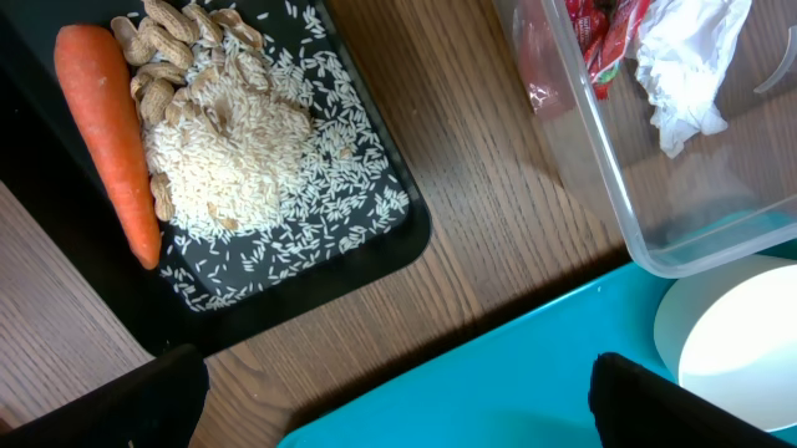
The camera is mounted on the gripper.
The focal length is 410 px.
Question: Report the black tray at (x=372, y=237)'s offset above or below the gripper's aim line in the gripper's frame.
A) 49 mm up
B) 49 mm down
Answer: B

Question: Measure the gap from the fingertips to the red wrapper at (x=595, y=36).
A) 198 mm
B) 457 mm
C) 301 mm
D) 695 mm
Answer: A

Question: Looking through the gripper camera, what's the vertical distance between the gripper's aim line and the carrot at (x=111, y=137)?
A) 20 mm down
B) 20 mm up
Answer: B

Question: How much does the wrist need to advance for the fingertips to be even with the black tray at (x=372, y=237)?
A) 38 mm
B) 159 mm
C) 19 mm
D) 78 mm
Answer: B

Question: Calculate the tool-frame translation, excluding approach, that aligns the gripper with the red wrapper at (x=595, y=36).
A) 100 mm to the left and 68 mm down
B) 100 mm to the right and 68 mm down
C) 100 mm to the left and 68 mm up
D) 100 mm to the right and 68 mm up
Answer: D

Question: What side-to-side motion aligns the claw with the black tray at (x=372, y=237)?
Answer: 17 mm to the left.

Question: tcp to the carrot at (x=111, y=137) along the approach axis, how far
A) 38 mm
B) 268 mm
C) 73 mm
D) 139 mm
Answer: D

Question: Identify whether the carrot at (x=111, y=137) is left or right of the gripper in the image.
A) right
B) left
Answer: B

